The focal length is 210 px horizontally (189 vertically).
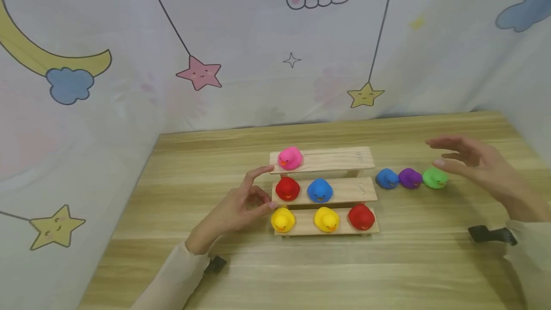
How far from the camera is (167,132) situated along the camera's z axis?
2.117 ft

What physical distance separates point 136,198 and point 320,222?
0.467m

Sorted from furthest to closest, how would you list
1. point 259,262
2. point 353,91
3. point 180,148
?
1. point 180,148
2. point 353,91
3. point 259,262

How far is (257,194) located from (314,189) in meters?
0.136

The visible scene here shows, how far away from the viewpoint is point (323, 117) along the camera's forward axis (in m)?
0.629

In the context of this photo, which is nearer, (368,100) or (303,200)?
(303,200)

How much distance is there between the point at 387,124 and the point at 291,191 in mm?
382

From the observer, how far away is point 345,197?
40.5 centimetres

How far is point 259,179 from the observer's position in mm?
541

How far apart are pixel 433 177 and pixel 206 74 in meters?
0.575

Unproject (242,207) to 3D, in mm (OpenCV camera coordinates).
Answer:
(-67, 108, 393)

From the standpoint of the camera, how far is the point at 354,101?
0.555 meters

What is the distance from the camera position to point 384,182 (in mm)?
470

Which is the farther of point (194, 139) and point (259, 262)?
point (194, 139)

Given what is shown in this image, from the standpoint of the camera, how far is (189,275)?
34.2 cm

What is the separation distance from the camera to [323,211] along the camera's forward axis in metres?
0.399

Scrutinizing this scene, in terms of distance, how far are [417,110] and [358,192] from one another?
36.3cm

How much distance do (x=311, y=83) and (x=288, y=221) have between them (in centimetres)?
37.6

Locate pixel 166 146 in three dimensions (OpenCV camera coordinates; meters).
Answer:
(-0.339, -0.029, 0.633)

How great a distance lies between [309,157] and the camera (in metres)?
0.424

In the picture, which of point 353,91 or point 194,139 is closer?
point 353,91

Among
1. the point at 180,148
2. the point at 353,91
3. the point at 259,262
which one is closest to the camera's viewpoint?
the point at 259,262

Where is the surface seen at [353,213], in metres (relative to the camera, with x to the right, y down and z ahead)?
(0.141, 0.124, 0.401)
